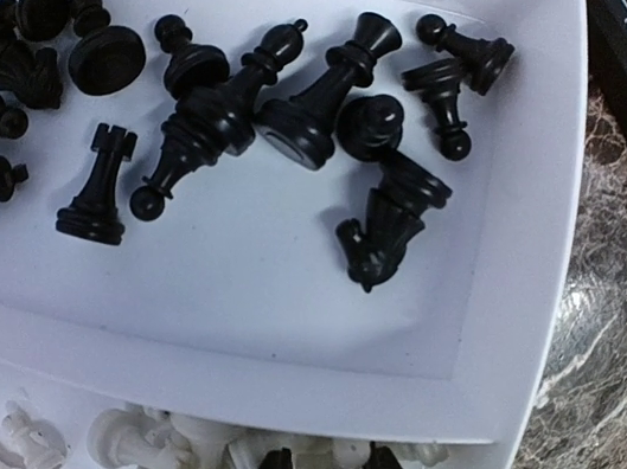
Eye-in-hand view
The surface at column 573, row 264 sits 10 centimetres from the camera.
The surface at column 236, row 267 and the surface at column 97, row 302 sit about 4 centimetres from each other.
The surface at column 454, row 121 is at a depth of 9 centimetres.
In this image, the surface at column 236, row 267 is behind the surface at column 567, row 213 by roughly 3 centimetres.
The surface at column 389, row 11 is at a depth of 9 centimetres.
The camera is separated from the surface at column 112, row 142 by 9 centimetres.
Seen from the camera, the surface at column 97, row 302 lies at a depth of 10 centimetres.
